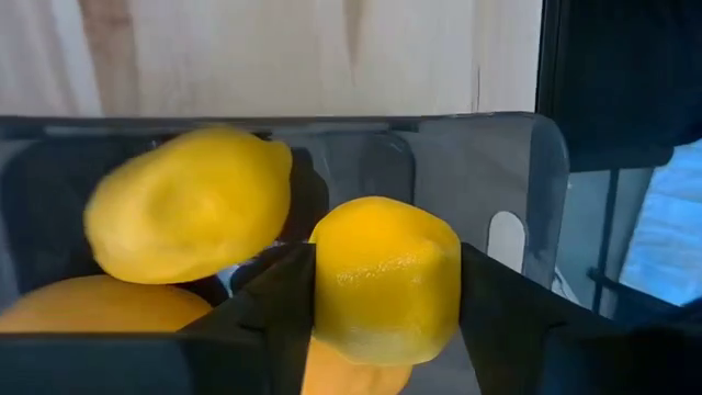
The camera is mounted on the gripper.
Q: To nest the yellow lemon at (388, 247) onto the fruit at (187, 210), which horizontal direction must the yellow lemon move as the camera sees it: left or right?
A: left
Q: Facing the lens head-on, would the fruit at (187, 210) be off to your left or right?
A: right
